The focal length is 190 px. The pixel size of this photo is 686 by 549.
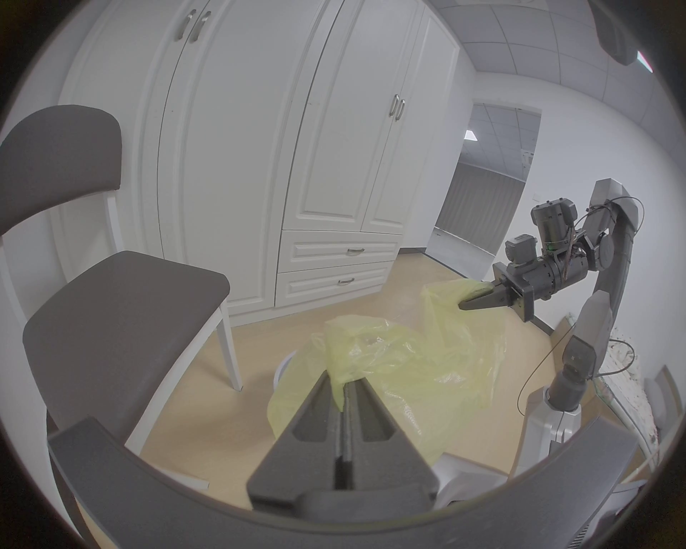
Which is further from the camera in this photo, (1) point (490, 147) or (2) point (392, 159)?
(1) point (490, 147)

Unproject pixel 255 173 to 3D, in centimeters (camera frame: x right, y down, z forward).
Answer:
(-26.6, -31.0, 48.7)

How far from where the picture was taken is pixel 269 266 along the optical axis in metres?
0.691

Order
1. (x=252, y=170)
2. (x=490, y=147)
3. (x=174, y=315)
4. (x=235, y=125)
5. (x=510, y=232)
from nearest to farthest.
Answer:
(x=174, y=315) → (x=235, y=125) → (x=252, y=170) → (x=510, y=232) → (x=490, y=147)

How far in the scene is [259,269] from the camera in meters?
0.672

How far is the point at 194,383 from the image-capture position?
46.4cm

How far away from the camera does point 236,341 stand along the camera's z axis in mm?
683

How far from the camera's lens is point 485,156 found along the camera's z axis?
3970 mm

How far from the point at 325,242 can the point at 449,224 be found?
6175 millimetres

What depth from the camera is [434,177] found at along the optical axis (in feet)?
6.602

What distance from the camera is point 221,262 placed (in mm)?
564

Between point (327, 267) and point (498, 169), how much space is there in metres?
6.782

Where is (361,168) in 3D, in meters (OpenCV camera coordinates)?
(0.075, -0.445, 0.702)

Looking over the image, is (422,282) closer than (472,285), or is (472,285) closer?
(472,285)

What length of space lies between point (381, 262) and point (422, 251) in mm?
1881

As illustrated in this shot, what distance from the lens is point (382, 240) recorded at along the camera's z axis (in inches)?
40.58

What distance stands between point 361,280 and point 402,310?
36.8cm

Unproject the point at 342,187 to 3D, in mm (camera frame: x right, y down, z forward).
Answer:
(-5, -351, 701)

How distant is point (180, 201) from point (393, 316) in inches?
45.77

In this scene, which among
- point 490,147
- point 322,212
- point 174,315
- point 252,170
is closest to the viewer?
point 174,315

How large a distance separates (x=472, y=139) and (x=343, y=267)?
5.573m

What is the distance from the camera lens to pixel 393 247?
1.139m
